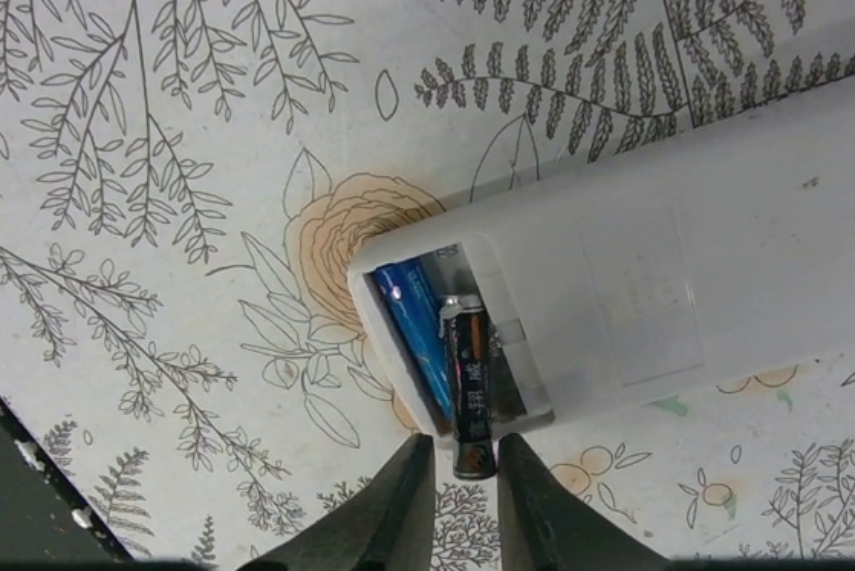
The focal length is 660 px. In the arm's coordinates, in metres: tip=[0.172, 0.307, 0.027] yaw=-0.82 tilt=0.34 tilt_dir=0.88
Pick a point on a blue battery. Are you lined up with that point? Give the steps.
Blue battery: at (401, 276)
Spot straight below the gripper: (464, 442)
Gap right in the image ≈ -0.013 m
Gap up in the image ≈ 0.037 m
Image right, in the arm's axes = (cos(yaw), sin(yaw)) = (cos(-0.82), sin(-0.82)) = (0.682, -0.731)
Image up, in the arm's axes = (-sin(yaw), cos(yaw)) = (0.731, 0.682)
Move = gap right × image right + gap up × image up = -0.013 × (0.682, -0.731) + 0.037 × (0.731, 0.682) = (0.018, 0.035) m
Goal = tip + move = (0.172, 0.307) + (0.018, 0.035) = (0.190, 0.342) m
Length of the move = √(0.018² + 0.035²) = 0.039 m
Lined up (within 0.02 m)? 0.039 ≥ 0.02, so no
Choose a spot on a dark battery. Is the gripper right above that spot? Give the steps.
Dark battery: at (464, 319)
Spot straight below the gripper: (464, 442)
Gap right in the image ≈ 0.000 m
Gap up in the image ≈ 0.028 m
Image right, in the arm's axes = (cos(yaw), sin(yaw)) = (cos(-0.82), sin(-0.82)) = (0.682, -0.731)
Image up, in the arm's axes = (-sin(yaw), cos(yaw)) = (0.731, 0.682)
Move = gap right × image right + gap up × image up = 0.000 × (0.682, -0.731) + 0.028 × (0.731, 0.682) = (0.020, 0.019) m
Goal = tip + move = (0.172, 0.307) + (0.020, 0.019) = (0.192, 0.326) m
Length of the move = √(0.020² + 0.019²) = 0.028 m
Lined up (within 0.02 m)? 0.028 ≥ 0.02, so no
